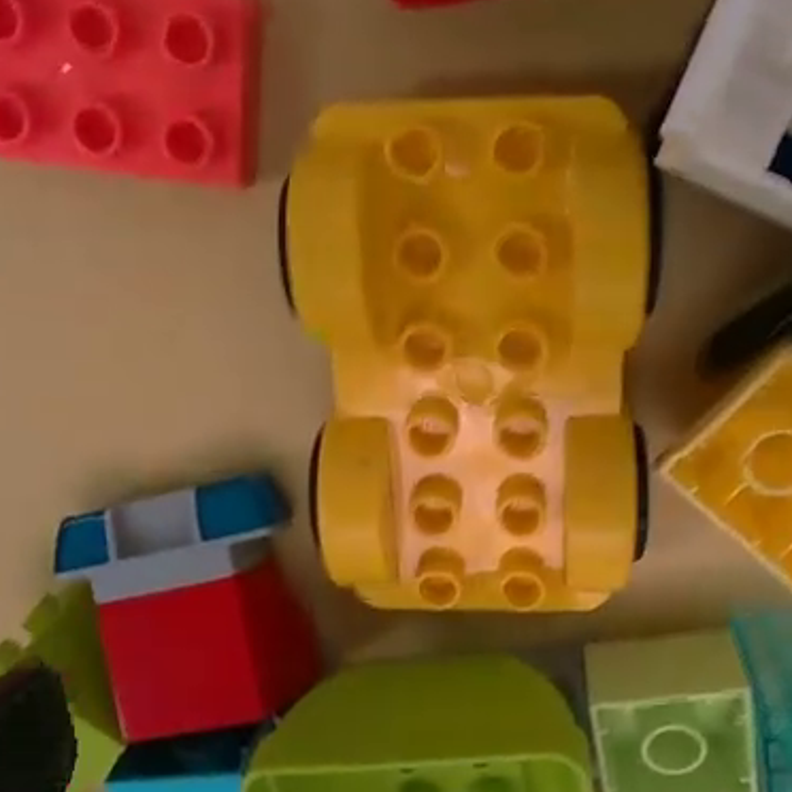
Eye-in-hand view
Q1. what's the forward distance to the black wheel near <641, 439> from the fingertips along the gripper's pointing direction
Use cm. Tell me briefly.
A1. Approximately 6.5 cm.

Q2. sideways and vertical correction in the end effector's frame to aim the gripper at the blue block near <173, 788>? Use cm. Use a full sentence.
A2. Move the gripper 6.3 cm to the left and 7.8 cm down.

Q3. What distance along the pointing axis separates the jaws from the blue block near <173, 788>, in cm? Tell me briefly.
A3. 5.2 cm or so.

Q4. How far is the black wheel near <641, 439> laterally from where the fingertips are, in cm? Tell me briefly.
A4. Around 3.2 cm to the right.

